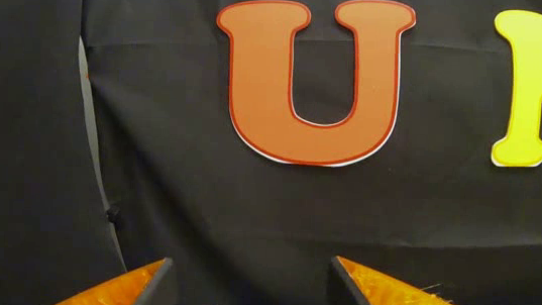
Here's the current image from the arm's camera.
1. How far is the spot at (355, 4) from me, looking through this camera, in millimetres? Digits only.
433
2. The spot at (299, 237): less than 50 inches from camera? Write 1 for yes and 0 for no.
1
